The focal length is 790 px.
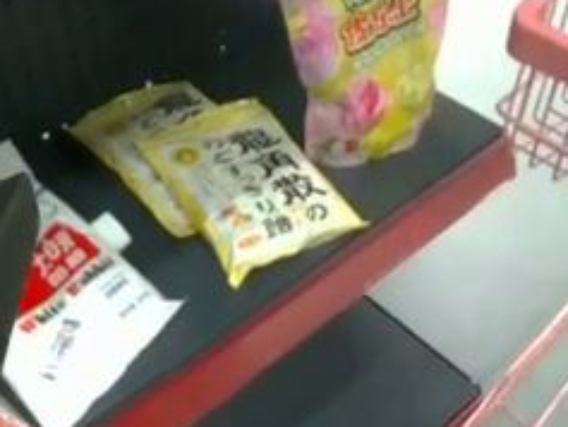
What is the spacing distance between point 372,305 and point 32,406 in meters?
0.600

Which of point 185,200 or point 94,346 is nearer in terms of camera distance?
point 94,346

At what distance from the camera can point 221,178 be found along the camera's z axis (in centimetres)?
67.1

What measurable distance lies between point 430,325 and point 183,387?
699 mm

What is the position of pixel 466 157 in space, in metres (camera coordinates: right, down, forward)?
(0.169, -0.051, 0.732)

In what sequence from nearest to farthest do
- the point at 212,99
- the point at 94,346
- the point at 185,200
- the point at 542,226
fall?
the point at 94,346 < the point at 185,200 < the point at 212,99 < the point at 542,226

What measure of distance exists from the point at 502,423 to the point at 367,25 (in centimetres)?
62.1

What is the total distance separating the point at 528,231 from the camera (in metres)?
1.346

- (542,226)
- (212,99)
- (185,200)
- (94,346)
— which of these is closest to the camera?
(94,346)

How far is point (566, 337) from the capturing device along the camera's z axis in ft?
3.814

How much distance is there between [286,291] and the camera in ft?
2.029

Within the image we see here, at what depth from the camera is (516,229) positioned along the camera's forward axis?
1349mm

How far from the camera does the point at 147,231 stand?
0.659 metres

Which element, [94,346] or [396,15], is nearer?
[94,346]

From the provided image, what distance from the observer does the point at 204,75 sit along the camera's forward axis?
83.1 centimetres

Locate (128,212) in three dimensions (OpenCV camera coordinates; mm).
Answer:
(-135, 0, 676)

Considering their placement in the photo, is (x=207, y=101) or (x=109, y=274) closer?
(x=109, y=274)

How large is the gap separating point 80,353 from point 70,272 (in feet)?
0.211

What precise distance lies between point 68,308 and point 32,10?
27.3 centimetres

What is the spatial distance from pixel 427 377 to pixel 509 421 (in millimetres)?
153

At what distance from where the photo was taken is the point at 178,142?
70.4 cm

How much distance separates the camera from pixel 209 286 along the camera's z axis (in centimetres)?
61.8

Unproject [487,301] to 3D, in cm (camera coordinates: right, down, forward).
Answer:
(32.3, 14.2, 124.0)
